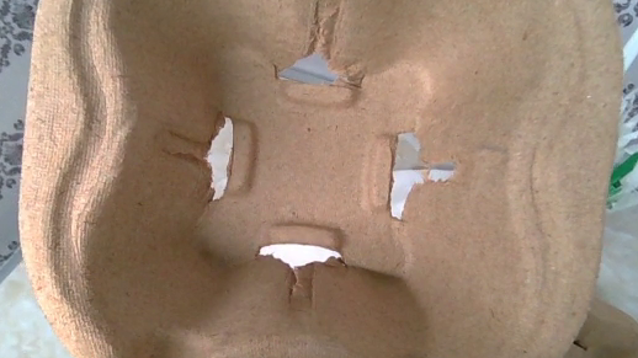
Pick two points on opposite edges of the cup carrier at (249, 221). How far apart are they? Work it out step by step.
Real size ≈ 10.3 cm
Edges: (20, 221), (602, 221)
Apparent size = 602 - 20 = 582 px
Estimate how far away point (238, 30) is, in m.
0.111
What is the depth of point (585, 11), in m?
0.084
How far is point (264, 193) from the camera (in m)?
0.126
